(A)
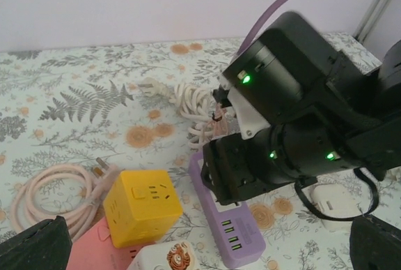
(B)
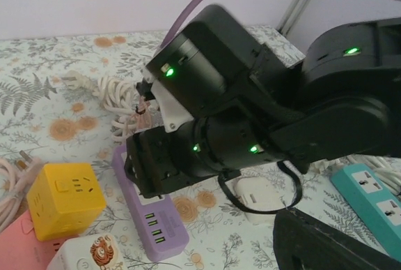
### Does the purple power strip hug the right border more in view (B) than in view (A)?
No.

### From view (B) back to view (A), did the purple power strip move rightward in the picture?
Yes.

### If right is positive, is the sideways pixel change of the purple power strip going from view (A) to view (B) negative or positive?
Negative.

